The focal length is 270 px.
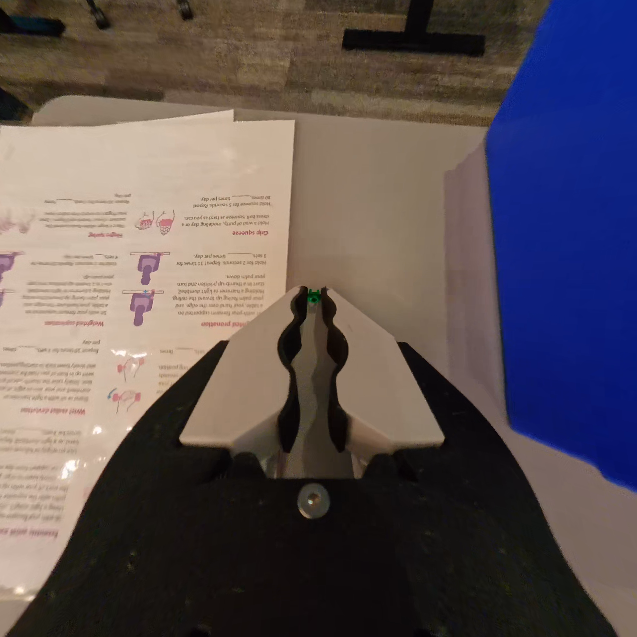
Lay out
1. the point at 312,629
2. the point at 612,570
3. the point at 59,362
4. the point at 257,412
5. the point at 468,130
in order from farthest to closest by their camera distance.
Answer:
the point at 468,130, the point at 59,362, the point at 612,570, the point at 257,412, the point at 312,629

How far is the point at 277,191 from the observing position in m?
0.17

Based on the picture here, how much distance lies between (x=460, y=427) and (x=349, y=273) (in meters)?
0.11

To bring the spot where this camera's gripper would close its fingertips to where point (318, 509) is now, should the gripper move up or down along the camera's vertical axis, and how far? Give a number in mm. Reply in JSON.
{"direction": "down", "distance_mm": 52}

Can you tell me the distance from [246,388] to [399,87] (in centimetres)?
140.7

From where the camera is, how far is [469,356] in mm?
148

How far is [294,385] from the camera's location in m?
0.08

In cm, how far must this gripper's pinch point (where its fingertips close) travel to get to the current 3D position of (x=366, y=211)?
6.5

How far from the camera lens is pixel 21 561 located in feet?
0.44

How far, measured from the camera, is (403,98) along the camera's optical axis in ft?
3.46

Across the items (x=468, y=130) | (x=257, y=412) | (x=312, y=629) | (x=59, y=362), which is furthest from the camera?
(x=468, y=130)

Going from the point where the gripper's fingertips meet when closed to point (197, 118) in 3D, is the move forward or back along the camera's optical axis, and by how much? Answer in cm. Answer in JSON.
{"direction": "forward", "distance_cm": 4.0}

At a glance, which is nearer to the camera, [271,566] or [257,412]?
[271,566]

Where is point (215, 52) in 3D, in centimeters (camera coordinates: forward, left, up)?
(115.9, 44.5, 115.3)

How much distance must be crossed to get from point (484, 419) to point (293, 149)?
19.3cm

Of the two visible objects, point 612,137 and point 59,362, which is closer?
point 612,137

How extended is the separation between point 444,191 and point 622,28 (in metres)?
0.09

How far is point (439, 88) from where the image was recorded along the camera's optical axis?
1.05 metres

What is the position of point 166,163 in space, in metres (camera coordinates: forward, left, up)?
(0.185, 0.106, 0.108)

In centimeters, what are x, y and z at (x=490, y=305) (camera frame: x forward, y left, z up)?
(15.4, -9.9, 0.8)

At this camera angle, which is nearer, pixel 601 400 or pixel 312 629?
pixel 312 629

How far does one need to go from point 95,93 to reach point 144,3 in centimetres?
55.0

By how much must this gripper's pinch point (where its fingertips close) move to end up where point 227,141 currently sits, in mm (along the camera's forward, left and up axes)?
(34, 64, 109)

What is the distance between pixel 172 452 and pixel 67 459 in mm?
139

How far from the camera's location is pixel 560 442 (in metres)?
0.10

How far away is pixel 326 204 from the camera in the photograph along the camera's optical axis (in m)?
0.17

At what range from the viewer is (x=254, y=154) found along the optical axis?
0.18 m
